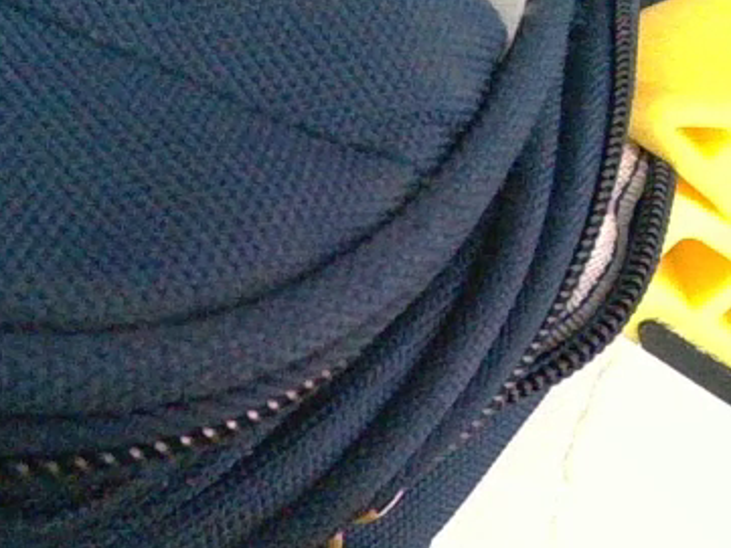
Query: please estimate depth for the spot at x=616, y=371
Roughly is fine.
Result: about 35 cm
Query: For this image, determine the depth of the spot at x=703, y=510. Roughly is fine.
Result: about 39 cm
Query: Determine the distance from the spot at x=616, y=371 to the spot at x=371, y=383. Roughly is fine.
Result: about 31 cm
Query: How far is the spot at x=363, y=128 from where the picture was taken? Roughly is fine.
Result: about 7 cm
